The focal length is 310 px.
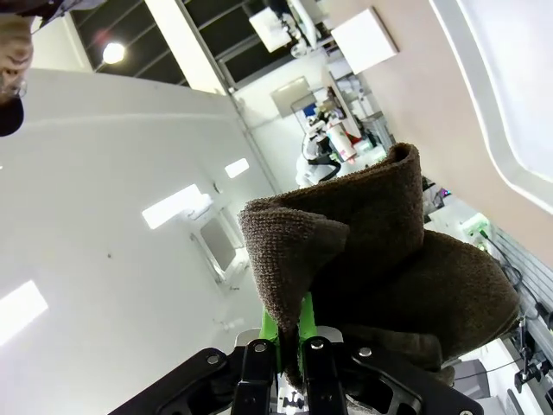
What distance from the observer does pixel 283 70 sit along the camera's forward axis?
5.945 meters

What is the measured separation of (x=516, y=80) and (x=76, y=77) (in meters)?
2.929

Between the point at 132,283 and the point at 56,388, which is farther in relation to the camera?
the point at 132,283

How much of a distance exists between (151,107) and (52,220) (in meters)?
2.029

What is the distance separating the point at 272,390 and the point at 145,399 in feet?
0.128

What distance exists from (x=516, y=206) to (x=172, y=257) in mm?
2548

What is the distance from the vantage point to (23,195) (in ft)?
4.713

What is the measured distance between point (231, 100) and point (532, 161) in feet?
21.090

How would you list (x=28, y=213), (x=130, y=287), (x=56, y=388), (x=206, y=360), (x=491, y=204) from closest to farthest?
1. (x=206, y=360)
2. (x=491, y=204)
3. (x=56, y=388)
4. (x=28, y=213)
5. (x=130, y=287)

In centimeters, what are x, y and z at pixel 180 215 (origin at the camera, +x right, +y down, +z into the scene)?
(-91.3, 1.7, 292.4)

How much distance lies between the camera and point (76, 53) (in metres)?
4.762

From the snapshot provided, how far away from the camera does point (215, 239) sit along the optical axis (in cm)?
333.6

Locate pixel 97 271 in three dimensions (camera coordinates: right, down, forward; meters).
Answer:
(-1.147, 0.366, 1.782)

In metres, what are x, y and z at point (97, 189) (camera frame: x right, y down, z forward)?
(-1.305, -0.177, 2.052)

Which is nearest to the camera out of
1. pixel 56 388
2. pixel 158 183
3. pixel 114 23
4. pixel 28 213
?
pixel 56 388

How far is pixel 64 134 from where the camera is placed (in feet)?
6.203

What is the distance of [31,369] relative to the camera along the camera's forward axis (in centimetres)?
108.9

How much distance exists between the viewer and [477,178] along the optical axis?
45.2 centimetres

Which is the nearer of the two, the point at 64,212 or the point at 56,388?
the point at 56,388

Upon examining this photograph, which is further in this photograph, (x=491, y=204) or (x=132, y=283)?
(x=132, y=283)

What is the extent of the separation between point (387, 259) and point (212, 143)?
176.92 inches

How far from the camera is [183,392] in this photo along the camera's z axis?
0.084 metres

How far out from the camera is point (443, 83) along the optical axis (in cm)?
40.7
